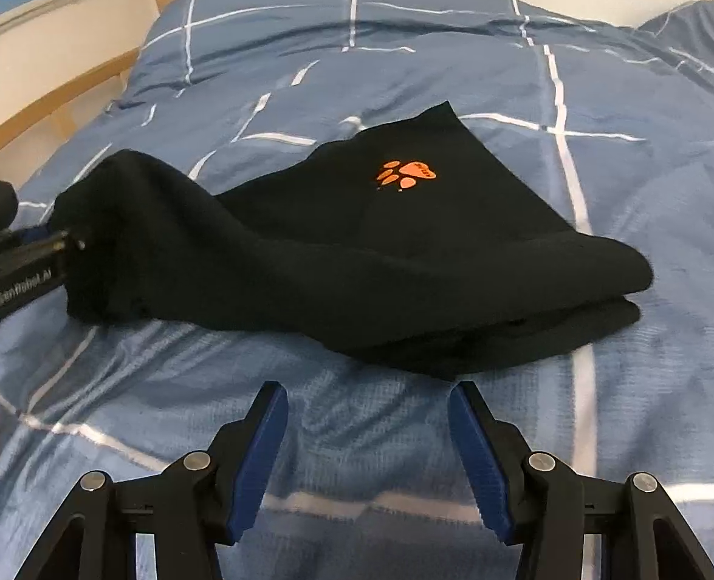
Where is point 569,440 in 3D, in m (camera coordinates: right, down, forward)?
(0.071, 0.051, 0.104)

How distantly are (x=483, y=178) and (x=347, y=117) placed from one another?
15.3 centimetres

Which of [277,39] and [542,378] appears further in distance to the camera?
[277,39]

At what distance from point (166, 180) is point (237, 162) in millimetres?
144

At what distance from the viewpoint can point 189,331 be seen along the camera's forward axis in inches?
7.40

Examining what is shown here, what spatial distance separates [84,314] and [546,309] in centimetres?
26.3

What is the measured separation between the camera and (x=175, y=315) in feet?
0.602

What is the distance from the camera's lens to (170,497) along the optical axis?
0.205 ft

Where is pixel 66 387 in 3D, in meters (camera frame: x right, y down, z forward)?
(-0.177, 0.060, 0.172)

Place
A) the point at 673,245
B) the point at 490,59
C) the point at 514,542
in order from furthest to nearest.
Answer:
the point at 490,59 > the point at 673,245 > the point at 514,542

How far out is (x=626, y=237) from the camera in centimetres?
16.3

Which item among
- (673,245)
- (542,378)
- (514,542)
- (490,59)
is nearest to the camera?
(514,542)

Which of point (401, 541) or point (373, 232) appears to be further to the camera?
point (373, 232)

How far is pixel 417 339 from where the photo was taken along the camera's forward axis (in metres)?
0.133

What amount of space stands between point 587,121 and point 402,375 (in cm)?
28.2

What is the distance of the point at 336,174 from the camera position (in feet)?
0.782

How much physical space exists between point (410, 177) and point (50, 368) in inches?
10.66

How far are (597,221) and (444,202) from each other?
0.092m

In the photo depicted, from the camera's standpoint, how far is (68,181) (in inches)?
17.42

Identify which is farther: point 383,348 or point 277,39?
point 277,39

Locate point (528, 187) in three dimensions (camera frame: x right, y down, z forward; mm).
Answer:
(103, -61, 202)

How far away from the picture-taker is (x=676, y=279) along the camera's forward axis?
0.132 m

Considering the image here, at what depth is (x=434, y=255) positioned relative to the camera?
16.8 cm
